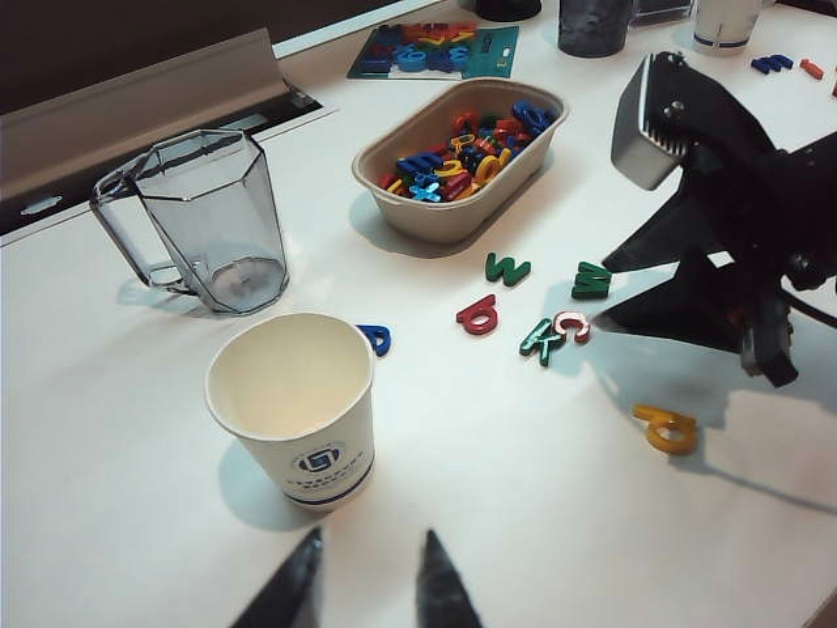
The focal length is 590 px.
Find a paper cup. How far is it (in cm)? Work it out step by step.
Pixel: (289, 385)
Edges: (246, 330), (372, 466)
Span in the image = sqrt((372 - 246)^2 + (466 - 330)^2) = 185 px
Physical span ≈ 9.6 cm
Depth = focal length * physical span / span in the image = 590 * 9.6 / 185 = 30.6 cm
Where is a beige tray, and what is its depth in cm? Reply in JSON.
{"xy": [451, 221], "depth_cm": 41.8}
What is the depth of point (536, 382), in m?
0.35
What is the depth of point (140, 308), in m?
0.42
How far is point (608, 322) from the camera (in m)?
0.34
